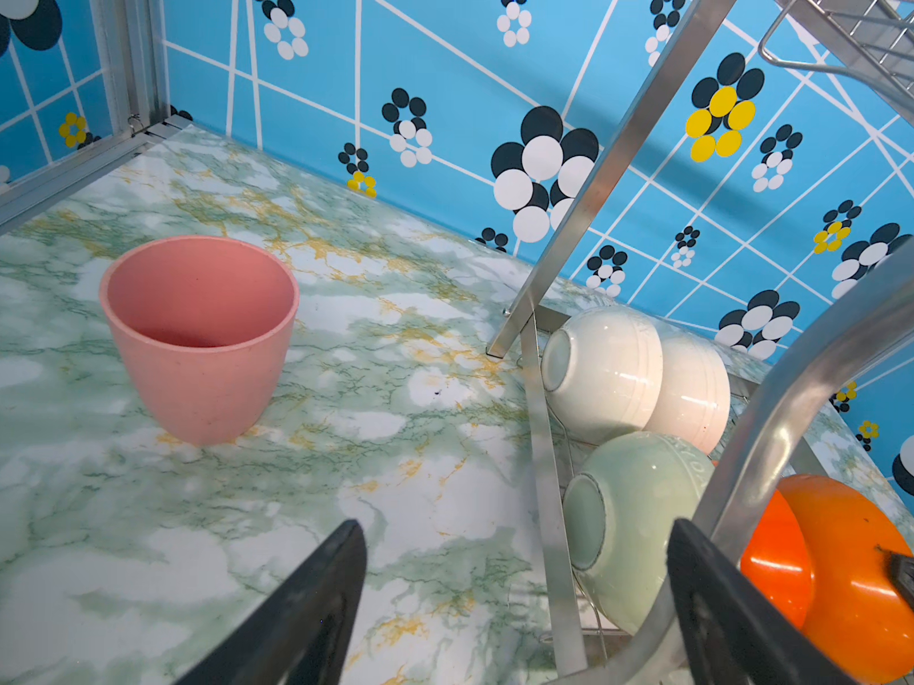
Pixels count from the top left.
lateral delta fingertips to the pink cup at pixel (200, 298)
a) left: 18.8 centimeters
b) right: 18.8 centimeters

a

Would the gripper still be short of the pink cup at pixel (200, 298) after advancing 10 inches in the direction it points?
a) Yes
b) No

b

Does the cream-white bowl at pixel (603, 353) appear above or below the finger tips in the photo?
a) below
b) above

b

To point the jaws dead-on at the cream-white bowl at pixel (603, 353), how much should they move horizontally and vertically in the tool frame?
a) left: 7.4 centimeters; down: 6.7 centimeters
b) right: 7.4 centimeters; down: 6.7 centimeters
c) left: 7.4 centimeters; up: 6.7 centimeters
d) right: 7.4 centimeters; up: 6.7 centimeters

b

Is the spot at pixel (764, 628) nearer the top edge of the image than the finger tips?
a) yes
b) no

b

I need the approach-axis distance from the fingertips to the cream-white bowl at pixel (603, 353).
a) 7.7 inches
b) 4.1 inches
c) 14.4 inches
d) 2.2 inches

a

